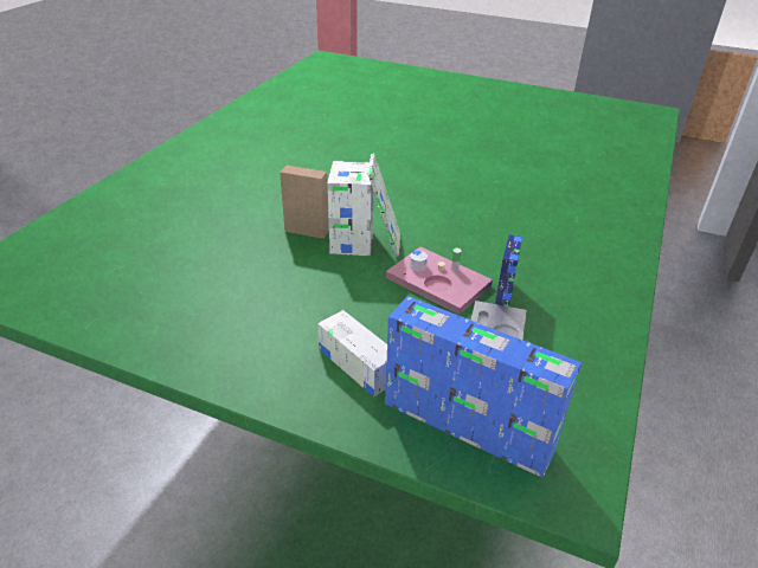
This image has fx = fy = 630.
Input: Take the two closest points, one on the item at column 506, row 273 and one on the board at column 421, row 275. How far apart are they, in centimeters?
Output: 1.3
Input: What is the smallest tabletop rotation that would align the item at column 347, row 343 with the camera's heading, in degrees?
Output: 42
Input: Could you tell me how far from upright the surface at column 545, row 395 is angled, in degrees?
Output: 0
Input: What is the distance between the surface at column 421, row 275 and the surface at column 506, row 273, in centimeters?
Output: 14.9
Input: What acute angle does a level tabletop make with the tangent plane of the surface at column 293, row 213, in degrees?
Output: 90
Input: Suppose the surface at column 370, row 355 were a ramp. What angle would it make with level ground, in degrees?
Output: 1
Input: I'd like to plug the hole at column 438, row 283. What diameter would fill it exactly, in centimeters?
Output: 4.5
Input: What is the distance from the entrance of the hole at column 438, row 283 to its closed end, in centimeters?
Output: 0.9
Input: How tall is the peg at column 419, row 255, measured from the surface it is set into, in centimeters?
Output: 2.2
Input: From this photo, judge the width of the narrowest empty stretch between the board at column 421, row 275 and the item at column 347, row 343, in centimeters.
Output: 15.3
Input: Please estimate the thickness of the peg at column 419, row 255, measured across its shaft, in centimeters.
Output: 2.9
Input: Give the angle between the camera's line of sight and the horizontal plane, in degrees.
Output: 37
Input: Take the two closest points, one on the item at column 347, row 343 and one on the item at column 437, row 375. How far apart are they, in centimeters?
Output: 0.5
